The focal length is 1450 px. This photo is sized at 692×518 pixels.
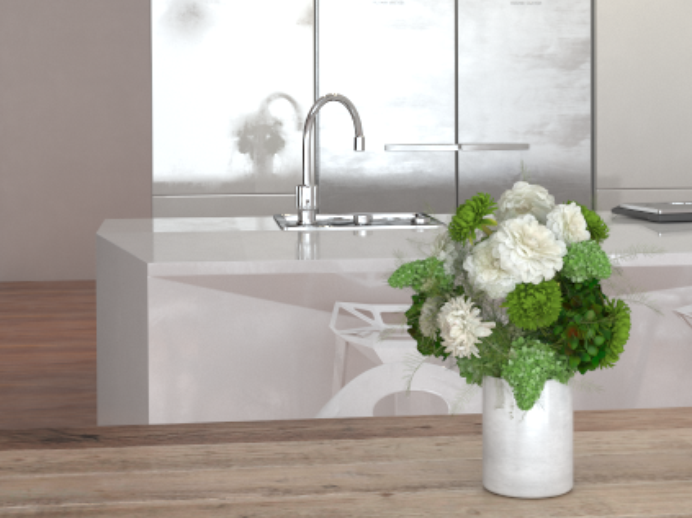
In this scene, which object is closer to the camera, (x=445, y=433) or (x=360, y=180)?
(x=445, y=433)

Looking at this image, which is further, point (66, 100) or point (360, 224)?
point (66, 100)

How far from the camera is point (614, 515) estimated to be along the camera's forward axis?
6.53ft

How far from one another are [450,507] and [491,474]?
92 millimetres

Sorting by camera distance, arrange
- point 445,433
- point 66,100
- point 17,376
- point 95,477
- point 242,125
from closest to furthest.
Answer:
point 95,477
point 445,433
point 242,125
point 17,376
point 66,100

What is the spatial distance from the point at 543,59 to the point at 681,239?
1803 millimetres

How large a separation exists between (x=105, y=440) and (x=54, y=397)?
3.98 meters

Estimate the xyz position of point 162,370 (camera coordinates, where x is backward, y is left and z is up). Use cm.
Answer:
(-377, 47, -28)

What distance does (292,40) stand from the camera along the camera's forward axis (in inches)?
221

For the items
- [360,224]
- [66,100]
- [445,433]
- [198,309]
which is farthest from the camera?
[66,100]

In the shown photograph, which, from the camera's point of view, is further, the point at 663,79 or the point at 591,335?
the point at 663,79

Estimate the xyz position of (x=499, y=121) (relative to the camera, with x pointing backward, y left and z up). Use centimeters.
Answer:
(-575, -61, 55)

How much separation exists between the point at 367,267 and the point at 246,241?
1.43 feet

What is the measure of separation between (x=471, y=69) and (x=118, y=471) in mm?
3728

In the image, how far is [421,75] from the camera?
5.69 meters

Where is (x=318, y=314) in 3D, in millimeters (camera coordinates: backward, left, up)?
(-3872, 73, -145)

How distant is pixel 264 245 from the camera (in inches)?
157

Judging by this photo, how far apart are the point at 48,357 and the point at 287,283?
12.3 feet

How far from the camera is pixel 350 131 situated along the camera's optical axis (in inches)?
224

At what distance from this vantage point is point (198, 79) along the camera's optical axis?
5.58 metres

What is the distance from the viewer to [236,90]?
18.4 ft

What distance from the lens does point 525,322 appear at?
2016 mm

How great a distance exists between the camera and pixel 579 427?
2501mm
